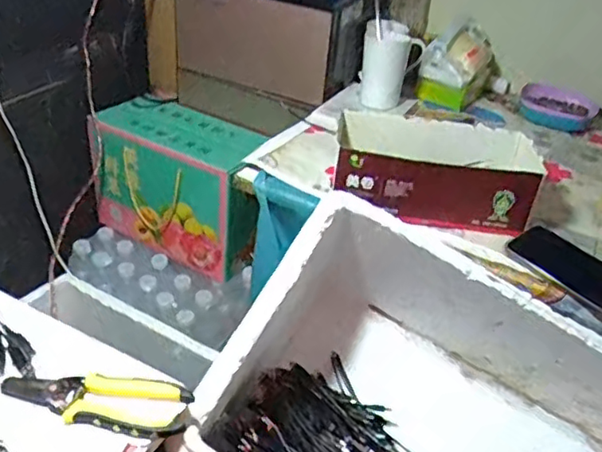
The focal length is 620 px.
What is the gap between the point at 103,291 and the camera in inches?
43.03

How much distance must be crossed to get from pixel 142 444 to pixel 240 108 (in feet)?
2.355

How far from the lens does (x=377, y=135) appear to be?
852 millimetres

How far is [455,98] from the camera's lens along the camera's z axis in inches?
42.48

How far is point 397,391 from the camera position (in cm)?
84.5

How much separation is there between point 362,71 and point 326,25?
116mm

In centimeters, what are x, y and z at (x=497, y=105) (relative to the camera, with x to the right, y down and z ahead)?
(35.6, -21.9, 112.9)

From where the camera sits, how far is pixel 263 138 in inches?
44.07

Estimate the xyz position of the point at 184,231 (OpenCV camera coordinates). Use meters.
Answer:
(-0.212, 0.011, 1.130)

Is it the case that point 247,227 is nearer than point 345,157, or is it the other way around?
point 345,157

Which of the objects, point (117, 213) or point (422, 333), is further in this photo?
point (117, 213)

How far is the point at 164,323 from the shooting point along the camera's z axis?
3.400 feet

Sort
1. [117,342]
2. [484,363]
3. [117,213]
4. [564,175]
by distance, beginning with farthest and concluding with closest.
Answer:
[117,213] → [117,342] → [564,175] → [484,363]

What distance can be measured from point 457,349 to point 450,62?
0.508 meters

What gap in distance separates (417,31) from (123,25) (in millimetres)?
548

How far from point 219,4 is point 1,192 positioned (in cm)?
46.6

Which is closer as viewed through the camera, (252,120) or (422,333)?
(422,333)

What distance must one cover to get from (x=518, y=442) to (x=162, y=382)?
0.504 metres

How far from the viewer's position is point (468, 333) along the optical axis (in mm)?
784

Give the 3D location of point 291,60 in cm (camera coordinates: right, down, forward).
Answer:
(-1.6, -27.2, 102.4)

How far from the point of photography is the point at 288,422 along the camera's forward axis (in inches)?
26.52

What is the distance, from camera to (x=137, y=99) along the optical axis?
1189mm

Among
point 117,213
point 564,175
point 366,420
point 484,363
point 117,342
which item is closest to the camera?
point 366,420
